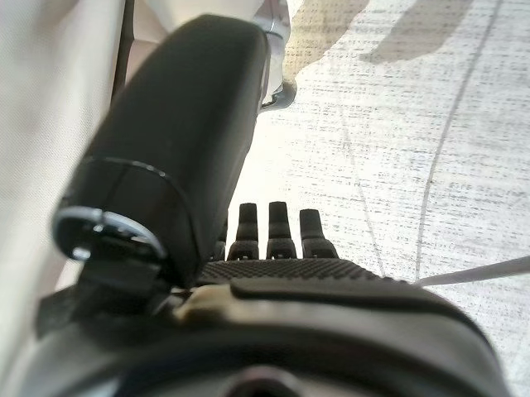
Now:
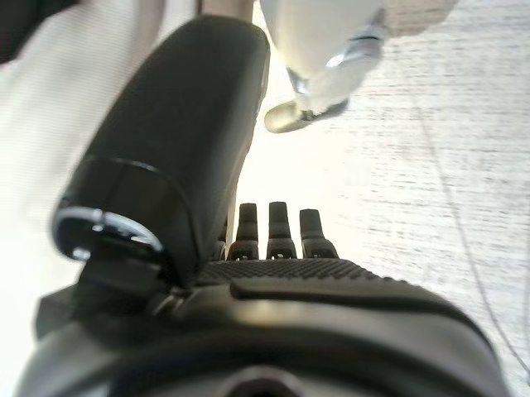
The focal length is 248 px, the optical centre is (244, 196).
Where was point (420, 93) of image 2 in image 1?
[361, 91]
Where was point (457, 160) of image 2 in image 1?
[390, 158]
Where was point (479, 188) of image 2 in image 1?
[408, 187]
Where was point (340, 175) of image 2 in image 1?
[285, 165]
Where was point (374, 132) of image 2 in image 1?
[318, 125]
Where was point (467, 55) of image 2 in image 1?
[406, 58]
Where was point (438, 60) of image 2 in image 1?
[379, 60]
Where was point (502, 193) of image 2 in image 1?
[428, 192]
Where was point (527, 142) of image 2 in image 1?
[453, 146]
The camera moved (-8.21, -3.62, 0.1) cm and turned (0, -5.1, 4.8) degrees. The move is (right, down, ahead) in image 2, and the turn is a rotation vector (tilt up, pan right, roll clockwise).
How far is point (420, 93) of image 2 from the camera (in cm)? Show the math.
Match in image 1: (361, 91)
Lens distortion: small
Without the rotation = (361, 91) rotated by (0, 5.1, -4.8) degrees = (379, 75)
Shift in x = 379 - 420 = -41 px
Pixels from centre = 379 - 244 = 135 px
Depth = (focal length * move right - pixels from centre * move ahead) / shift = (248 * (-8.21) - 135 * 0.1) / (-41) = (-2036.08 - 13.5) / (-41) = -2049.58 / (-41) = 50.0 cm
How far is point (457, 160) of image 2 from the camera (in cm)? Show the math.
Match in image 1: (390, 158)
Lens distortion: small
Without the rotation = (390, 158) rotated by (0, 5.1, -4.8) degrees = (417, 142)
Shift in x = 417 - 457 = -40 px
Pixels from centre = 417 - 244 = 173 px
Depth = (focal length * move right - pixels from centre * move ahead) / shift = (248 * (-8.21) - 173 * 0.1) / (-40) = (-2036.08 - 17.3) / (-40) = -2053.38 / (-40) = 51.3 cm
